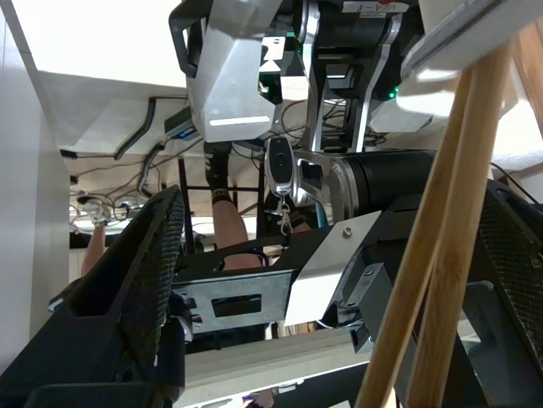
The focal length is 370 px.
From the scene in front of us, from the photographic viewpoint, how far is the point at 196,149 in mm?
1463

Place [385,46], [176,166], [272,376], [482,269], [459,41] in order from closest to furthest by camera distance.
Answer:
[459,41] → [482,269] → [385,46] → [272,376] → [176,166]

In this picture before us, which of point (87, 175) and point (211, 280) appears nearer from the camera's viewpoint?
point (211, 280)

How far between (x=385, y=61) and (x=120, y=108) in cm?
80.9

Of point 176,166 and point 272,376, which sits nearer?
point 272,376

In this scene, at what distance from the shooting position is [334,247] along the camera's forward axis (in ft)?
1.22

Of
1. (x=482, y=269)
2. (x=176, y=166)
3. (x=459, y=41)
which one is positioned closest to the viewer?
(x=459, y=41)

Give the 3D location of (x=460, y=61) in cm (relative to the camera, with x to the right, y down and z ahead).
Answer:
(4.1, -3.1, 7.6)

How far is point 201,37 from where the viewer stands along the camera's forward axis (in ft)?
1.91

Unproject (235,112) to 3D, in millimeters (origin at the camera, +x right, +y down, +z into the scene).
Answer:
(-71, -181, 738)

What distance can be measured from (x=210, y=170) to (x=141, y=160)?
11.61 inches

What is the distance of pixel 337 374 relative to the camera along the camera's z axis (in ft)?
3.12

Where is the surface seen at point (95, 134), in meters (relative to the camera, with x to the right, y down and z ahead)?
(-0.579, -0.230, 1.261)

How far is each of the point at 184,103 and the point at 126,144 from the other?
13.25 inches

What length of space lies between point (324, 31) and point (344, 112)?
0.17 metres

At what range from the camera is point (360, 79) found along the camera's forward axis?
670mm

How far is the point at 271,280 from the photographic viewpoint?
1.193ft

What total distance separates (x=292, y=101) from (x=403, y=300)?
1.16 metres

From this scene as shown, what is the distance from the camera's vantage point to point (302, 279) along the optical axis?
0.36m

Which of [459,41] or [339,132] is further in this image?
[339,132]

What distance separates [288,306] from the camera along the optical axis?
15.96 inches

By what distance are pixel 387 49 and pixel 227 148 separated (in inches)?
32.38

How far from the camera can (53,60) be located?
898 mm
